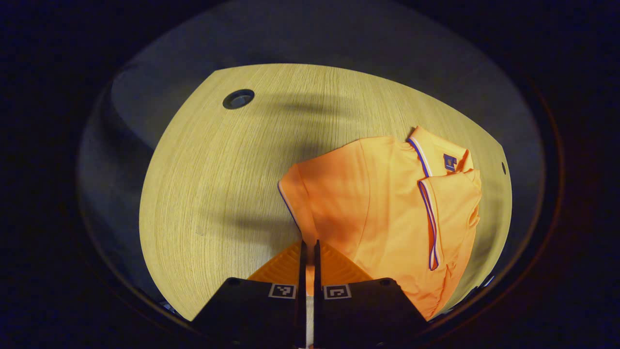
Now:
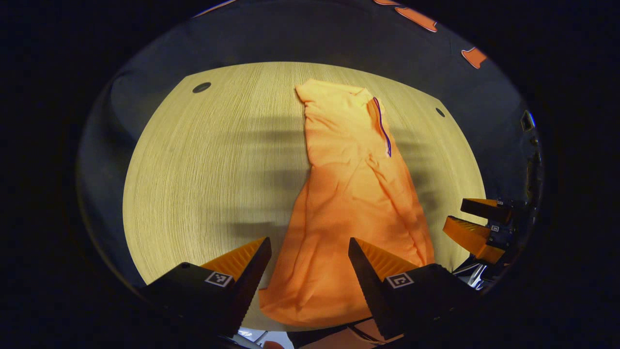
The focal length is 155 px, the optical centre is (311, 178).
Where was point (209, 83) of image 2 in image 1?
[251, 92]
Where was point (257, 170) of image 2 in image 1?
hidden
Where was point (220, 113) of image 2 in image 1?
[282, 174]
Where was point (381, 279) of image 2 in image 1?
on the gripper
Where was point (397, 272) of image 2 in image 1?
on the gripper
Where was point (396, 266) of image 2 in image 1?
on the gripper
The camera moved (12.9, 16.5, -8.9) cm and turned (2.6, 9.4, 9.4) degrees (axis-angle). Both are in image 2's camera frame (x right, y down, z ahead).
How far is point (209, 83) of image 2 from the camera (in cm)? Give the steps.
In image 1: (251, 92)
Lens distortion: too large to triangulate
Estimated depth ~ 30.2 cm
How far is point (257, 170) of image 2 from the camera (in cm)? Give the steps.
In image 1: hidden, so can't triangulate
Estimated depth ~ 22.4 cm
